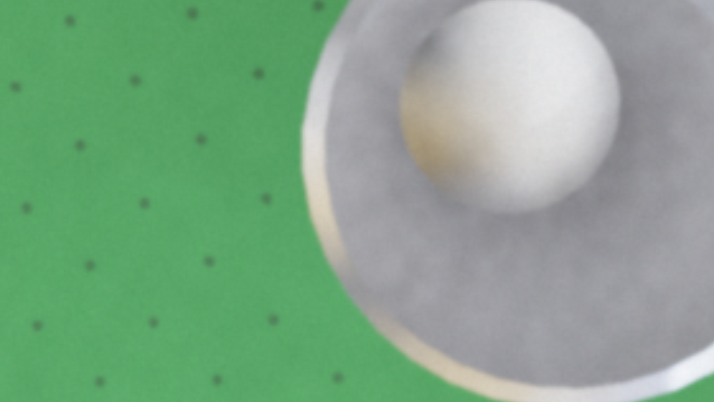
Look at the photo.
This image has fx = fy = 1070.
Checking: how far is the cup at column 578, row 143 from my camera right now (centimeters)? The camera is 23.9 cm from the cup at column 578, row 143.
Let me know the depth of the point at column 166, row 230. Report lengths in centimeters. Looks like 24.9 cm.
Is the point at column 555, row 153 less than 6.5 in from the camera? No
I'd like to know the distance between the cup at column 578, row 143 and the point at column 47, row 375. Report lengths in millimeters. About 136 mm apart.
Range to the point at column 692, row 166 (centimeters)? Its depth is about 19.7 cm.
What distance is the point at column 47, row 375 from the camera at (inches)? Approximately 10.1 in.
